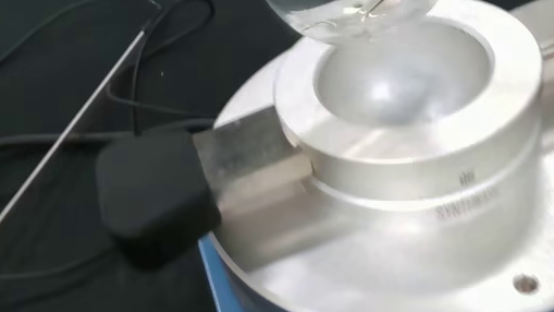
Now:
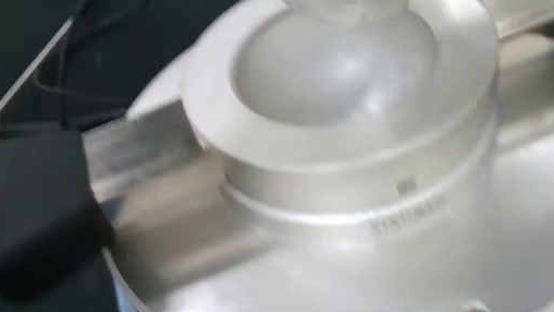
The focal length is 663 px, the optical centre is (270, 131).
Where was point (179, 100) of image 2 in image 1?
[272, 106]
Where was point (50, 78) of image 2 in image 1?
[124, 91]
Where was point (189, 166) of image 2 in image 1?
[284, 160]
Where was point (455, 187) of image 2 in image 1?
[506, 179]
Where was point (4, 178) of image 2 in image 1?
[133, 169]
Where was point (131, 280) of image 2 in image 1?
[234, 256]
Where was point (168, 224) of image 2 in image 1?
[260, 210]
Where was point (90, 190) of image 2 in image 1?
[205, 178]
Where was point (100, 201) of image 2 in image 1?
[212, 188]
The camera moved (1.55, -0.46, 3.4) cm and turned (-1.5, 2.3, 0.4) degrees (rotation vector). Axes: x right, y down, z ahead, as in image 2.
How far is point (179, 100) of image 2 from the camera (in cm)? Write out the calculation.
Same point in image 1: (272, 106)
Lens distortion: small
Without the rotation = (272, 106) rotated by (1.5, -2.3, -0.4) degrees = (245, 89)
Disparity in x = 245 − 179 = 66 px
Pixels from centre = 245 − 270 = -25 px
Depth = (focal length × move right − pixels from centre × move ahead) ÷ disparity = (663 × 1.55 − (-25) × 3.4) ÷ 66 = (1027.65 − (-85)) ÷ 66 = 1112.65 ÷ 66 = 16.9 cm
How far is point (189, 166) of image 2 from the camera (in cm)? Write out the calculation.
Same point in image 1: (284, 160)
Lens distortion: small
Without the rotation = (284, 160) rotated by (1.5, -2.3, -0.4) degrees = (258, 143)
Disparity in x = 258 − 189 = 69 px
Pixels from centre = 258 − 270 = -12 px
Depth = (focal length × move right − pixels from centre × move ahead) ÷ disparity = (663 × 1.55 − (-12) × 3.4) ÷ 69 = (1027.65 − (-40.8)) ÷ 69 = 1068.45 ÷ 69 = 15.5 cm
